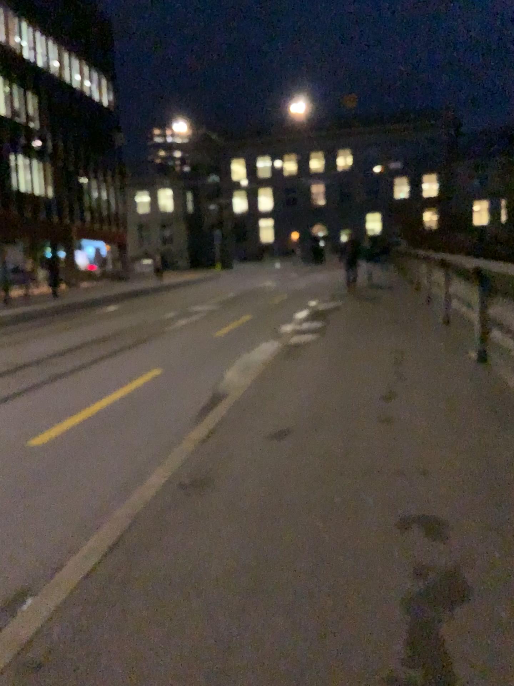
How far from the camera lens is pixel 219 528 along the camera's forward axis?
3.04m

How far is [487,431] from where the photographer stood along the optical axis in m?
4.11

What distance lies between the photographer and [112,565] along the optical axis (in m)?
2.75

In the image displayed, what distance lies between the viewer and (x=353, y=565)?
2582mm

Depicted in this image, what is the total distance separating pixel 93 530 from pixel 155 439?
1.51m

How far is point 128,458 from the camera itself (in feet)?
14.4

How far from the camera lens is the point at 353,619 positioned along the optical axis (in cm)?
221

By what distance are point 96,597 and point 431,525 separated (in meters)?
1.62

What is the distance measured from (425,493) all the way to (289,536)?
2.84ft

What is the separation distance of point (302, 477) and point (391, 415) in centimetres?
140

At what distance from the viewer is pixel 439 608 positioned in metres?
2.22

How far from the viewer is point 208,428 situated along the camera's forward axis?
16.0 ft

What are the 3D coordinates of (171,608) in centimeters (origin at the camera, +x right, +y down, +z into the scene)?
(-35, 112, 237)

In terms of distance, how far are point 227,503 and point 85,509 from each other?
93cm

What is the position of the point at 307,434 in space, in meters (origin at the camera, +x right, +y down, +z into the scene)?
(0.40, 0.76, 4.48)

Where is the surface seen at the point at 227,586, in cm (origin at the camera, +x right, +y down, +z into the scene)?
(-12, 108, 249)

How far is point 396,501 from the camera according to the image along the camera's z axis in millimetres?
3180
